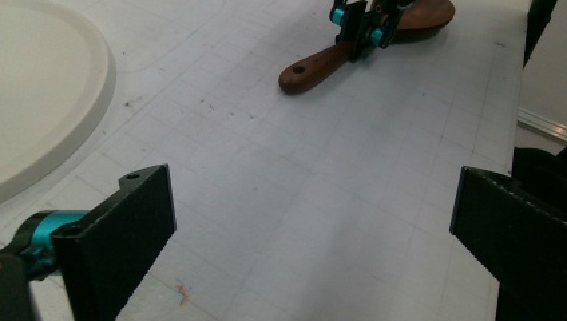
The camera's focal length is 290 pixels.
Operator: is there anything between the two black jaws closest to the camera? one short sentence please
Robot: no, the near jaws are open and not holding anything.
Operator: I want to know how far the spoon at (321, 63) is from the camera. Tell me briefly.
Robot: Roughly 8.9 inches.
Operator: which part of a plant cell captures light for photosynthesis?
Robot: the chloroplast
Operator: Is the point at (384, 211) less than 2.8 inches out from the lens?
Robot: No.
Operator: distance from camera to the point at (15, 88)? Tell me briefly.
Robot: 7.6 inches from the camera.
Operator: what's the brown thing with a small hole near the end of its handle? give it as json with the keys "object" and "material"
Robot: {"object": "spoon-like utensil", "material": "wood"}
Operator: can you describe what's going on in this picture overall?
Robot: a pair of open black gripper jaws hangs over a white surface marked with faint grid lines and a few specks. a round white object sits at the left, and near the top another black and teal mechanism is at a brown wooden utensil.
Operator: Looking at this photo, is the point at (249, 249) or the point at (197, 31) farther from where the picture was taken? Tell me briefly.
Robot: The point at (197, 31) is farther.
